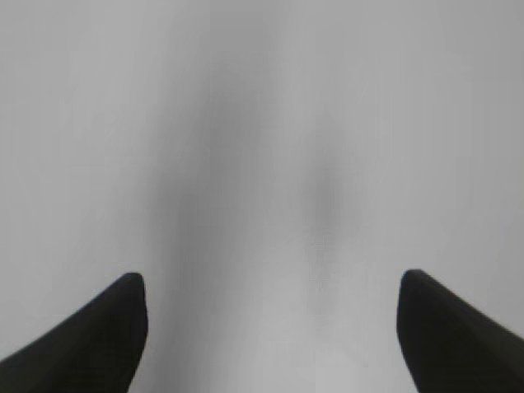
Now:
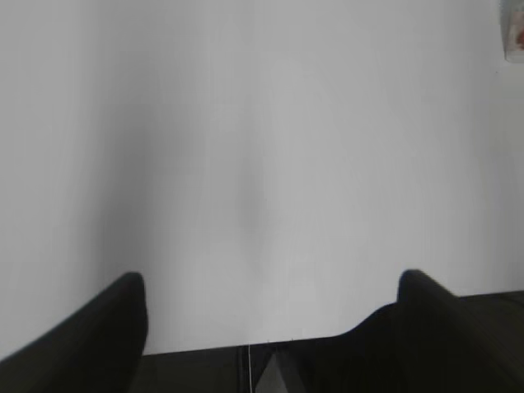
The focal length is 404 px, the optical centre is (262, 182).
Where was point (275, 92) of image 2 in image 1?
out of view
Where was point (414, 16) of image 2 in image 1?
out of view
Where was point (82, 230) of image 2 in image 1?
out of view
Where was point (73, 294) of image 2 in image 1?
out of view
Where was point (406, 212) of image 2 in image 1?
out of view
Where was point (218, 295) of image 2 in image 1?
out of view
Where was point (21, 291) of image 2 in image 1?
out of view
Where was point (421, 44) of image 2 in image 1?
out of view
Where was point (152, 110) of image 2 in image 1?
out of view
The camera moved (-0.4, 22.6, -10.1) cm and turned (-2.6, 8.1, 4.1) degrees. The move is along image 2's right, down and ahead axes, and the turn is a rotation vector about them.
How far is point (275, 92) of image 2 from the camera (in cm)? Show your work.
Same point in image 1: out of view, so can't triangulate
Depth by eye: about 36.9 cm
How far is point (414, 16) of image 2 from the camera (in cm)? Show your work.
Same point in image 1: out of view, so can't triangulate
Depth by eye: about 37.8 cm
